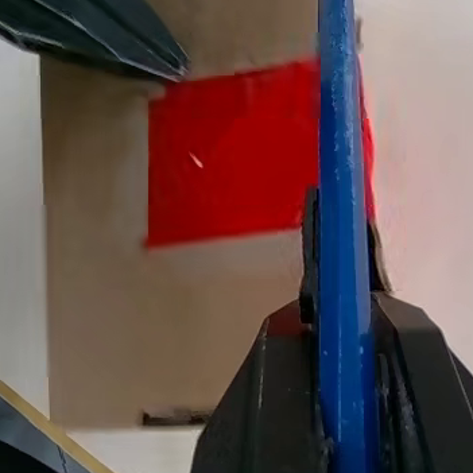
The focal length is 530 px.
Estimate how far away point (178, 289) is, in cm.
14.1
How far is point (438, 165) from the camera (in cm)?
19.9
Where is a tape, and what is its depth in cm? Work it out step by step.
Position in the image: (227, 148)
Edges: (233, 76), (233, 236)
Size in the image = 236 − 76 = 160 px
Real size ≈ 4.4 cm
Depth = focal length × real size ÷ size in the image = 530 × 4.4 ÷ 160 = 14.6 cm
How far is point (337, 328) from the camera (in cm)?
6.7
